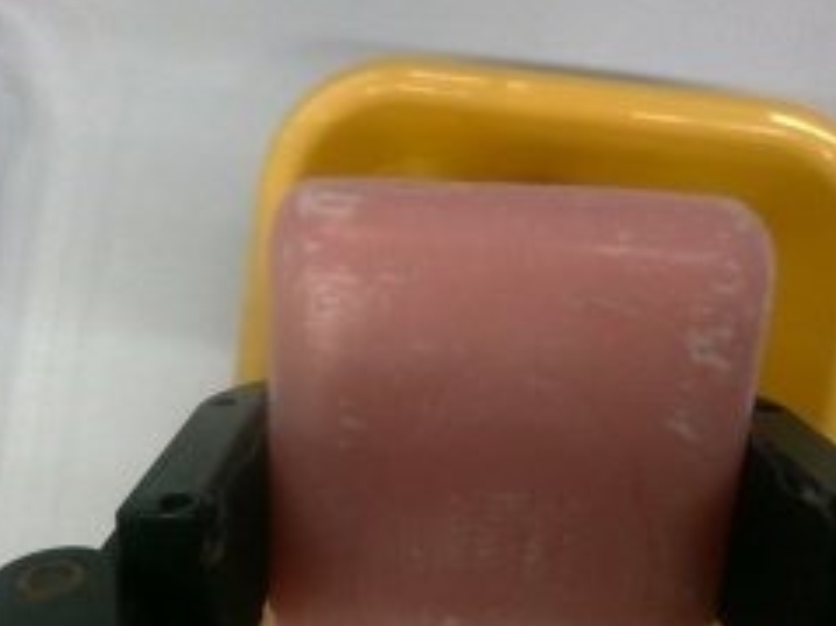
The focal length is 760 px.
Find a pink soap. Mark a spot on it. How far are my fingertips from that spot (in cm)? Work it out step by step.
Where the fingertips would meet: at (468, 449), depth ≈ 11.2 cm
Pink soap: at (515, 459), depth ≈ 6.7 cm
Ahead = object depth − fingertip depth = 6.7 − 11.2 = -4.5 cm
Right of the fingertips ≈ 0.1 cm
Down from the fingertips ≈ -0.2 cm
Distance = √(ahead² + right² + down²) = √((-4.5)² + 0.1² + (-0.2)²) = 4.5 cm
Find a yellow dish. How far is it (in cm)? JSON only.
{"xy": [834, 211], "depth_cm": 10.6}
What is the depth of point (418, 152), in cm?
11.9
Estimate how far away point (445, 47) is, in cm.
14.2
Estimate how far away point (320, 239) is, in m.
0.07
